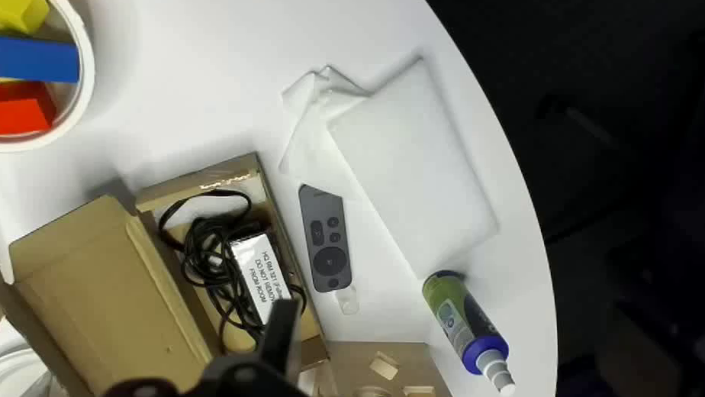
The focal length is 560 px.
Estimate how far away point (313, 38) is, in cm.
52.4
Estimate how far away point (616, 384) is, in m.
0.15
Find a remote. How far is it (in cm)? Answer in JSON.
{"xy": [323, 210], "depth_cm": 61.1}
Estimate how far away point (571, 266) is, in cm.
163.4
